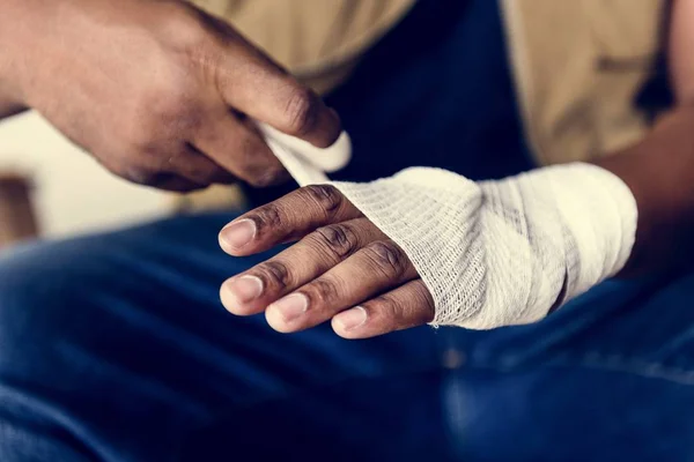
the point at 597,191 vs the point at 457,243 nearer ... point at 457,243
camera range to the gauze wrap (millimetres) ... 498
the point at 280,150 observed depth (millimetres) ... 548
